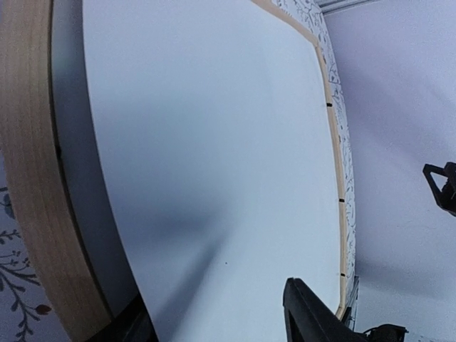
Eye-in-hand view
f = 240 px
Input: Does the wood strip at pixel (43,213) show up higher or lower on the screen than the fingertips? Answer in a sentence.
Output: In the camera image, the wood strip at pixel (43,213) appears higher than the fingertips.
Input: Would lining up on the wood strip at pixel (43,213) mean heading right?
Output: No
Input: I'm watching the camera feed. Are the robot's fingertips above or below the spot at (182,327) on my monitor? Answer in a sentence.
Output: The robot's fingertips appear above the spot at (182,327) in the shot.
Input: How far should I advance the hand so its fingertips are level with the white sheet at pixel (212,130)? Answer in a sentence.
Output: The fingertips would come level with the white sheet at pixel (212,130) after a forward move of 0.06 m.
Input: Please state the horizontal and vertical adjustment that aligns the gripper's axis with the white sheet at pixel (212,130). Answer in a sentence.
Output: To line the gripper up with the white sheet at pixel (212,130) in its own frame, it should move 0.01 m to the left and 0.05 m up.
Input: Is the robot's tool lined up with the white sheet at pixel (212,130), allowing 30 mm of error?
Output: No
